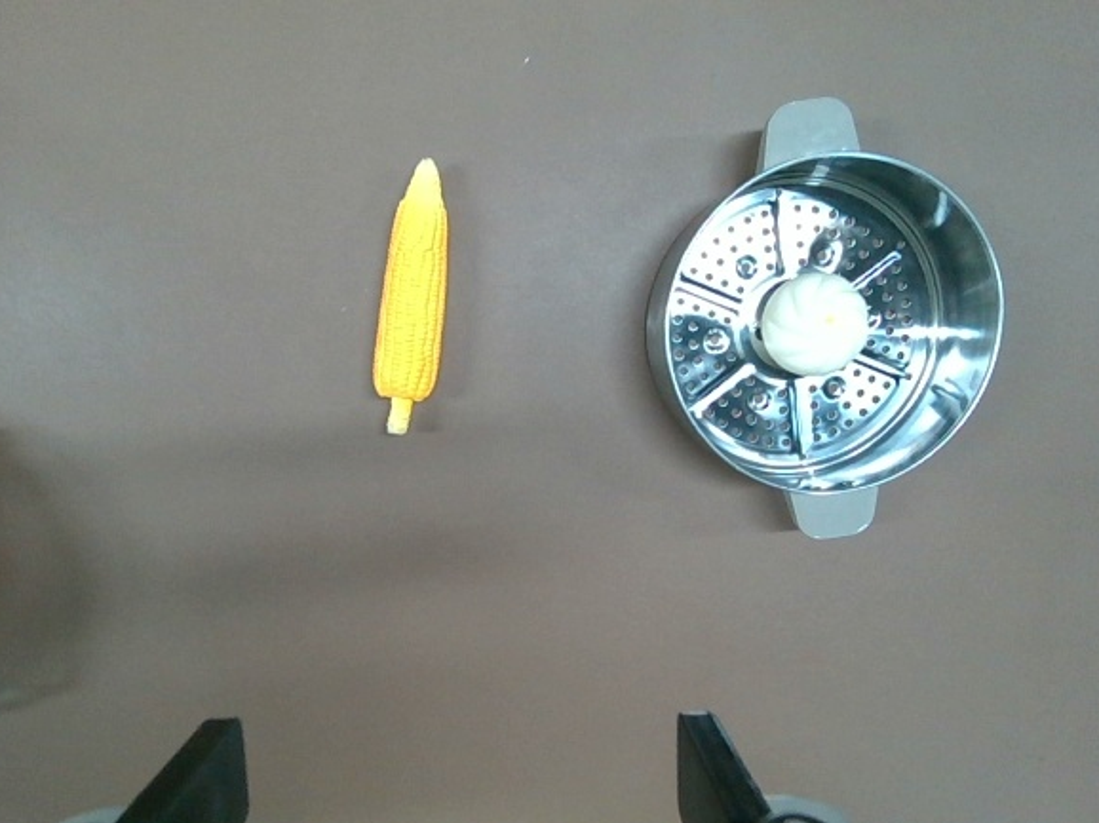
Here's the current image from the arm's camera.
Query: In the real world, how long is the corn near [417, 267]? Roughly is fine. Answer in a sentence.
Result: It's 21cm long.
Query: 3.2cm of clearance, enough for the corn near [417, 267]?
Result: nope
